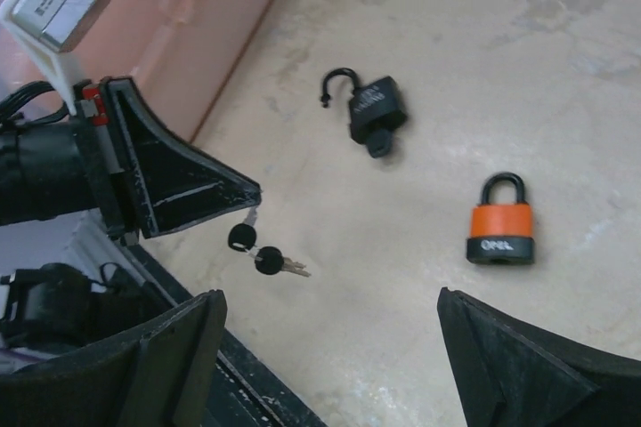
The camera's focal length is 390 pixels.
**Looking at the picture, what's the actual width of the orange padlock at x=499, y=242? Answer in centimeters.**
4.1 centimeters

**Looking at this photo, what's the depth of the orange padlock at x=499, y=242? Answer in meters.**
0.273 meters

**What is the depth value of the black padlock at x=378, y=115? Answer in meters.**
0.357 meters

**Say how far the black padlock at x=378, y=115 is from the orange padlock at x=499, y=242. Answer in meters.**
0.160 meters

